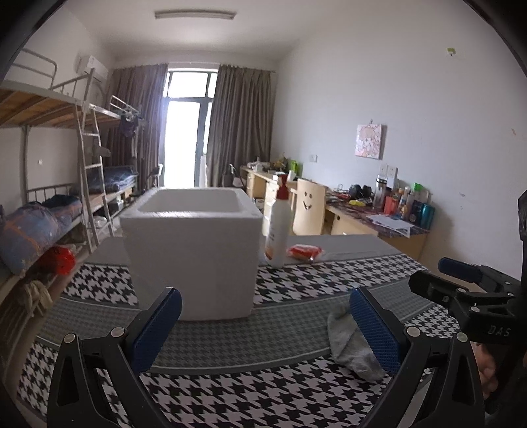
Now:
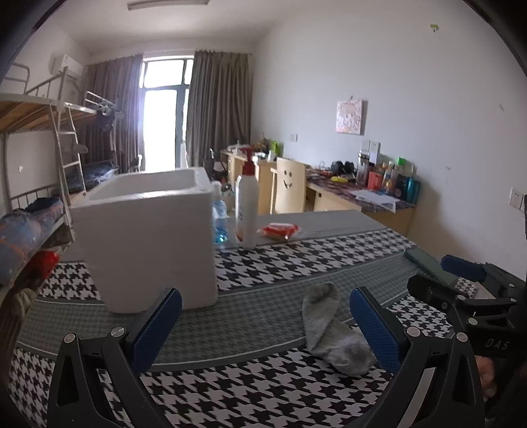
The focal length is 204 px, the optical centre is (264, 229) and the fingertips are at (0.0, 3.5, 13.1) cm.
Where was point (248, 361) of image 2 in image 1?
[281, 366]
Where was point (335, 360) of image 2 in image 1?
[356, 367]
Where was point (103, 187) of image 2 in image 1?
[148, 199]
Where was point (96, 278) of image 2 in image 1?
[137, 286]
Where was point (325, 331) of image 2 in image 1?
[348, 342]
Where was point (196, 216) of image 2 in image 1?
[246, 238]
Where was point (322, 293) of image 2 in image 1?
[345, 311]
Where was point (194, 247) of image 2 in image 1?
[240, 264]
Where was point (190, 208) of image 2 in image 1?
[242, 230]
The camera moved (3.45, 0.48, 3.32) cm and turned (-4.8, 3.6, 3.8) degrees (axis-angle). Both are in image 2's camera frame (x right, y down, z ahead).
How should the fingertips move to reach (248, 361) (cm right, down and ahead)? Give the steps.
Same point in image 1: (281, 366)
Lens distortion: too large to triangulate
Depth by eye ≈ 18.8 cm
Right of the camera ≈ -1.8 cm
Down from the camera ≈ 14.4 cm
Offset = (right, down, depth) - fingertips = (-1.8, 14.4, 18.8) - (0.0, 3.5, 13.1) = (-1.8, 10.9, 5.7) cm
Would closing now pinch that exact spot? no
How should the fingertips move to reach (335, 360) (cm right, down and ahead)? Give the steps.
Same point in image 1: (356, 367)
Lens distortion: too large to triangulate
Depth by eye ≈ 17.1 cm
Right of the camera ≈ 7.4 cm
Down from the camera ≈ 13.7 cm
Offset = (right, down, depth) - fingertips = (7.4, 13.7, 17.1) - (0.0, 3.5, 13.1) = (7.4, 10.2, 4.0) cm
Would closing now pinch that exact spot? no
